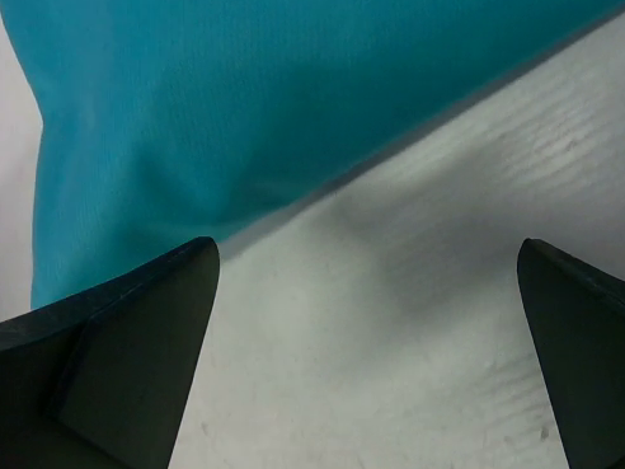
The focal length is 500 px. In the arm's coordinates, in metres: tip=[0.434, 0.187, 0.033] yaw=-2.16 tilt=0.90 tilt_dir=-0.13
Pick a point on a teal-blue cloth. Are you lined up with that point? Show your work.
Teal-blue cloth: at (149, 34)
Going straight down, the gripper lands at: (395, 229)
Error right in the image ≈ -0.055 m
Error up in the image ≈ 0.061 m
Image right, in the arm's axes = (cos(yaw), sin(yaw)) = (cos(-2.16), sin(-2.16)) = (-0.556, -0.831)
Image up, in the arm's axes = (-sin(yaw), cos(yaw)) = (0.831, -0.556)
Move = error right * image right + error up * image up = -0.055 * (-0.556, -0.831) + 0.061 * (0.831, -0.556) = (0.081, 0.012) m
Goal = tip + move = (0.434, 0.187) + (0.081, 0.012) = (0.515, 0.199) m
Length of the move = sqrt(0.081^2 + 0.012^2) = 0.082 m
Lined up (within 0.02 m)? 0.082 >= 0.02, so no
